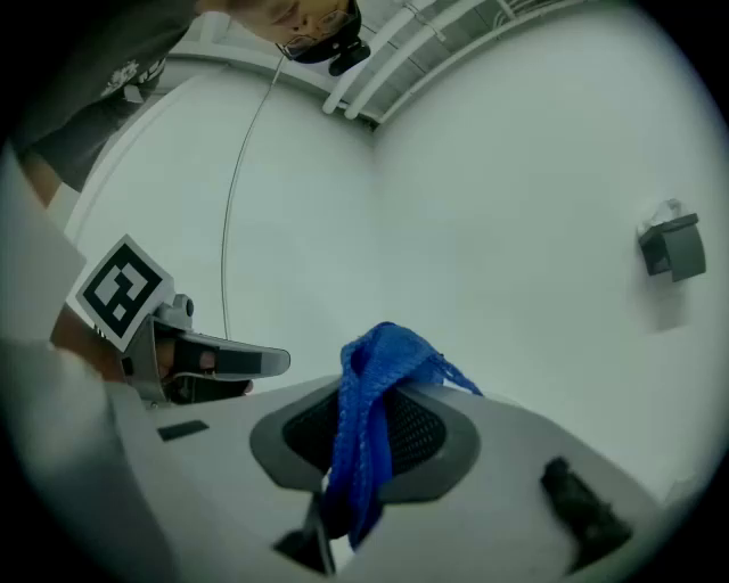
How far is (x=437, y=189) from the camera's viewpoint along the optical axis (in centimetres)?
66.3

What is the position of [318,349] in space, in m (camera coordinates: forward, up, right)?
(0.700, -0.258, -0.208)

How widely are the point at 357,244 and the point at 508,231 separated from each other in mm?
652

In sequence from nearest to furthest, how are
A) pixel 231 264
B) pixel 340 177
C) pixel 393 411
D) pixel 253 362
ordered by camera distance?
pixel 393 411 < pixel 253 362 < pixel 231 264 < pixel 340 177

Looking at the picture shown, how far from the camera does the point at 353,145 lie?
89.9cm

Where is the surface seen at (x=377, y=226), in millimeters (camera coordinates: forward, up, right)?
(944, 359, 60)

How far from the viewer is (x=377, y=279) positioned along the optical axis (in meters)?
0.911

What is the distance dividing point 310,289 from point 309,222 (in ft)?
0.989

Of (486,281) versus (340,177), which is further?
(340,177)

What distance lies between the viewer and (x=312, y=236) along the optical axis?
0.727 m

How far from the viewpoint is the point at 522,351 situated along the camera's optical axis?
39.1 cm

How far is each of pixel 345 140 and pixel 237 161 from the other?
0.651 m

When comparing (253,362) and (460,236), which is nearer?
(253,362)

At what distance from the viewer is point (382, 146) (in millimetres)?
999

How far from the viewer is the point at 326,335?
726 millimetres

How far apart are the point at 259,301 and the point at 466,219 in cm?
83.6

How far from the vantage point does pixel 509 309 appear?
438 millimetres
